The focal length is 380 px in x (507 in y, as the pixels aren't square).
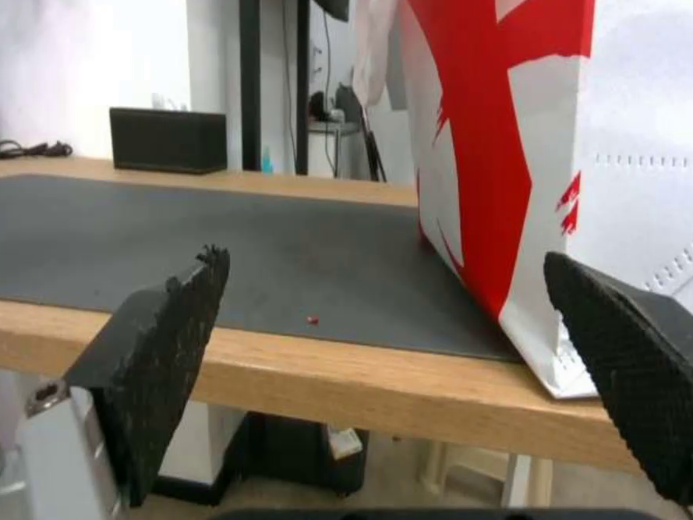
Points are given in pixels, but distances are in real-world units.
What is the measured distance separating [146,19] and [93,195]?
1.508ft

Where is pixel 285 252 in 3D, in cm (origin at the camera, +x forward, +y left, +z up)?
(41.4, 6.5, 0.7)

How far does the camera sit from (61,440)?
0.065m

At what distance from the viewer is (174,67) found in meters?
0.907

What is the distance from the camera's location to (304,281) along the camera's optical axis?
352 mm

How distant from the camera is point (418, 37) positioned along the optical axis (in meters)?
0.286

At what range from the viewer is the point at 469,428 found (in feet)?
0.744

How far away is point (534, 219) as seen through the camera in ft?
0.673

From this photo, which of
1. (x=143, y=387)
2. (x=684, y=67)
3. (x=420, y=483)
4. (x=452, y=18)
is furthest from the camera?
(x=420, y=483)

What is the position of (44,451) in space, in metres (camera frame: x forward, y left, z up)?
(0.064, 0.050, -0.024)

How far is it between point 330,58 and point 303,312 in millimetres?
2920

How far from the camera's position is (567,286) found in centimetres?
11.2

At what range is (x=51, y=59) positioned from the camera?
3.099 ft

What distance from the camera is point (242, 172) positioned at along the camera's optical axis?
0.873 m

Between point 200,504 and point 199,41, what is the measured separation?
982 mm

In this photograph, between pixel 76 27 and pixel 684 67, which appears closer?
pixel 684 67

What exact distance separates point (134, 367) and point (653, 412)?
0.365 feet

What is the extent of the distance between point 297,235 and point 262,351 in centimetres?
22.5

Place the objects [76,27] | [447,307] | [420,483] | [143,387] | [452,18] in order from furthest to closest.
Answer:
[420,483] > [76,27] > [447,307] > [452,18] > [143,387]

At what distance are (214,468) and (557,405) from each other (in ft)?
3.719

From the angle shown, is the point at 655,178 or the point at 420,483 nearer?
the point at 655,178

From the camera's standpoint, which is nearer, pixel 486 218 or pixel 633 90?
pixel 633 90

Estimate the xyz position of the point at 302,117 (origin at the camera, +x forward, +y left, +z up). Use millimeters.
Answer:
(1562, 177, 440)
